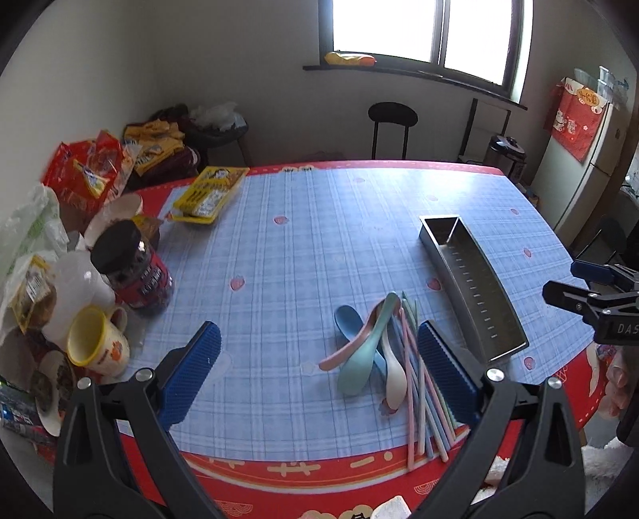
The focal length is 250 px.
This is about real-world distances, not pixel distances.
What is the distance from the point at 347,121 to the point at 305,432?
52.89 inches

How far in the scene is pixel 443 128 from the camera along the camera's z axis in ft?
4.061

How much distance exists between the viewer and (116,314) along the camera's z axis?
0.283m

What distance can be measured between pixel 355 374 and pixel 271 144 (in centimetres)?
125.5

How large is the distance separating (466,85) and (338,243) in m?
1.426

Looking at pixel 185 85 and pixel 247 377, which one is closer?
pixel 247 377

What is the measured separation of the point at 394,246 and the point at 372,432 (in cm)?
31.3

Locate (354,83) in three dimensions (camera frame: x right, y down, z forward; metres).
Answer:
(0.177, -0.883, 1.022)

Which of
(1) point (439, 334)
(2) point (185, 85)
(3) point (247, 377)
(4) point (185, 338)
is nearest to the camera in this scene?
(1) point (439, 334)

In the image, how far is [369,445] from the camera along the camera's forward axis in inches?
8.89

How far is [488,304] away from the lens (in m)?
0.345

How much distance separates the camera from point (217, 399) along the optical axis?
10.30 inches

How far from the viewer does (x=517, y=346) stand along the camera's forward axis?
0.269 meters

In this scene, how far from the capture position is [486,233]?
454mm

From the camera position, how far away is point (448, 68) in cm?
104.2

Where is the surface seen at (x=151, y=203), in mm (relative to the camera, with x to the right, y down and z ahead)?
(-453, -144, 541)

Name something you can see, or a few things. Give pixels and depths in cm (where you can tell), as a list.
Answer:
- yellow mug [98,343]
- dark-lidded jar [132,268]: 27.1 cm
- black stool [393,120]: 103.5 cm
- yellow packet [210,192]: 48.2 cm
- fridge [591,168]
- empty steel utensil tray [471,288]: 36.7 cm

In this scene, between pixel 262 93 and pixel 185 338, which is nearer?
pixel 185 338
